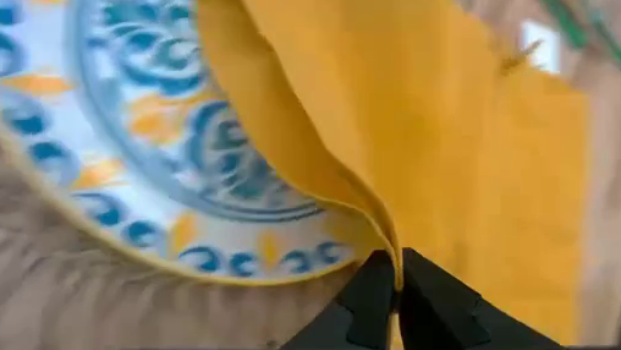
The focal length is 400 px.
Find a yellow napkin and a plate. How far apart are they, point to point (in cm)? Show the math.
Yellow napkin: pixel (448, 126), depth: about 24.3 cm
Plate: pixel (108, 109), depth: about 15.0 cm
Difference across the image: about 15.1 cm
Depth difference = 24.3 - 15.0 = 9.3 cm
Distance = sqrt(difference across the image^2 + depth difference^2) = sqrt(15.1^2 + 9.3^2) = 17.7 cm
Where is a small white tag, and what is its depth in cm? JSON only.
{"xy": [545, 56], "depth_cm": 33.3}
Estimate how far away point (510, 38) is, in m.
0.311
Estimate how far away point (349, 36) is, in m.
0.204
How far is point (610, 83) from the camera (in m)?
0.381
